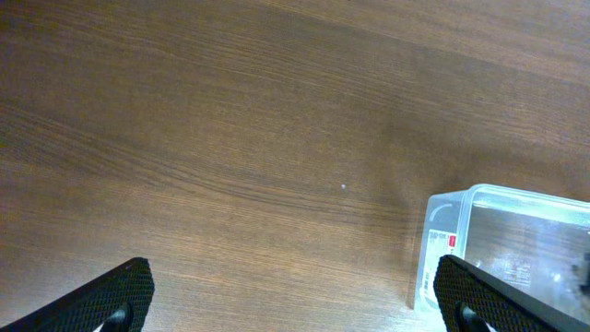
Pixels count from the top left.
lens-to-spot at pixel 232,317 distance	37 centimetres.
estimated depth of the spot at pixel 333,237	39 centimetres.
farther of the spot at pixel 513,132 and the spot at pixel 118,243	The spot at pixel 513,132.
